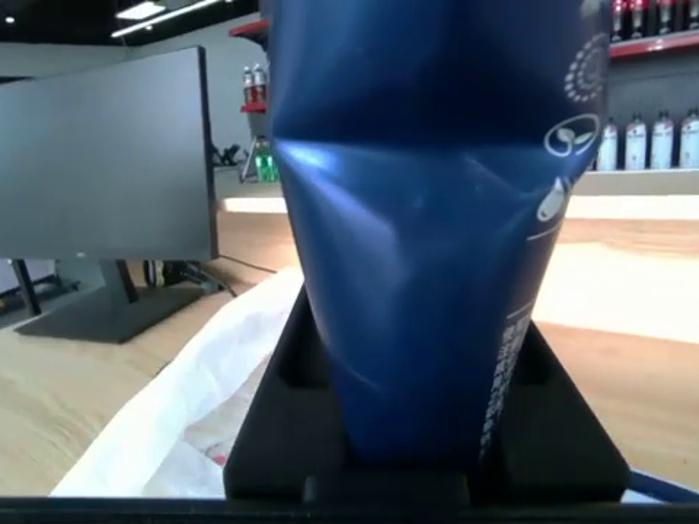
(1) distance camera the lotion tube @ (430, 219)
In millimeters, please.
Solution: 49 millimeters
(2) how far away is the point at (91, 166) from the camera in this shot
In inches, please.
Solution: 27.1 inches
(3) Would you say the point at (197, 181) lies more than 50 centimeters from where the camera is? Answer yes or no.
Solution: yes
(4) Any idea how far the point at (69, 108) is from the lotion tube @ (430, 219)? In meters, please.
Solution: 0.778 meters
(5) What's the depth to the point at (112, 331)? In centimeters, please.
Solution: 69.7 centimeters
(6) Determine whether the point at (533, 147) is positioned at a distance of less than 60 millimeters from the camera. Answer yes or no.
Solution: yes
